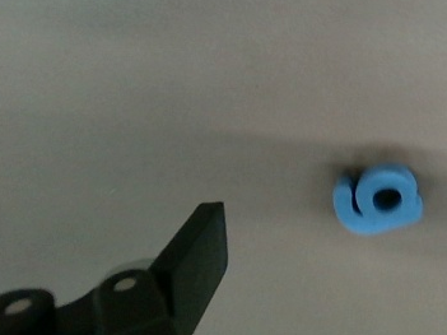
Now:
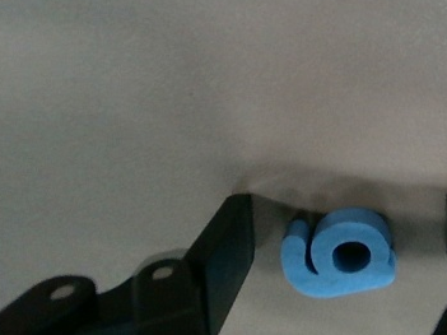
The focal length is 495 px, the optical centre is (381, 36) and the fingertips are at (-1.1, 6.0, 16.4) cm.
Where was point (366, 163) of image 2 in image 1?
[392, 128]
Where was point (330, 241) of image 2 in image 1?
[370, 189]
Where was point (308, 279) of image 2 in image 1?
[356, 219]
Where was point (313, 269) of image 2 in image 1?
[359, 211]
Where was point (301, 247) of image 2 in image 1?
[348, 195]
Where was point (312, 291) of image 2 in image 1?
[360, 228]
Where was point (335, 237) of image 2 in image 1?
[373, 186]
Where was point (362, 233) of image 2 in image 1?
[394, 182]
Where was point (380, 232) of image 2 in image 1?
[407, 180]
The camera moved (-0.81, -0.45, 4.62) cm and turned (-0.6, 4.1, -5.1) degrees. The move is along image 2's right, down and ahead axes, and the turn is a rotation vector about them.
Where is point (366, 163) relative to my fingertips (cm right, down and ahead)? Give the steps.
Same point in image 1: (392, 128)
Lens distortion: small
Without the rotation = (392, 128) rotated by (0.6, -4.1, 5.1) degrees = (349, 122)
Shift in y = 122 − 163 = -41 px
Pixels from centre = 122 − 36 = 86 px
Depth = (focal length × move down − pixels from centre × move ahead) ÷ shift = (495 × (-0.45) − 86 × 4.62) ÷ (-41) = (-222.75 − 397.32) ÷ (-41) = -620.07 ÷ (-41) = 15.1 cm
Right of the camera = (x − centre x) × depth ÷ focal length = (366 − 381) × 15.1 ÷ 495 = -0.5 cm
Down from the camera = (y − centre y) × depth ÷ focal length = (163 − 36) × 15.1 ÷ 495 = 3.9 cm
From the fingertips = (right, down, depth) − fingertips = (-0.5, 3.9, 15.1) − (-1.1, 6.0, 16.4) = (0.6, -2.1, -1.3) cm
If I closed now, would that point be between the fingertips? no
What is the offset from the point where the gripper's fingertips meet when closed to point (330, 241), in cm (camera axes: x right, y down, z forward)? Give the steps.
Same point in image 1: (370, 189)
Lens distortion: small
Without the rotation = (370, 189) rotated by (0.6, -4.1, 5.1) degrees = (321, 181)
Shift in y = 181 − 241 = -60 px
Pixels from centre = 181 − 36 = 145 px
Depth = (focal length × move down − pixels from centre × move ahead) ÷ shift = (495 × (-0.45) − 145 × 4.62) ÷ (-60) = (-222.75 − 669.9) ÷ (-60) = -892.65 ÷ (-60) = 14.9 cm
Right of the camera = (x − centre x) × depth ÷ focal length = (330 − 381) × 14.9 ÷ 495 = -1.5 cm
Down from the camera = (y − centre y) × depth ÷ focal length = (241 − 36) × 14.9 ÷ 495 = 6.2 cm
From the fingertips = (right, down, depth) − fingertips = (-1.5, 6.2, 14.9) − (-1.1, 6.0, 16.4) = (-0.4, 0.2, -1.5) cm
If I closed now, would that point be between the fingertips? yes
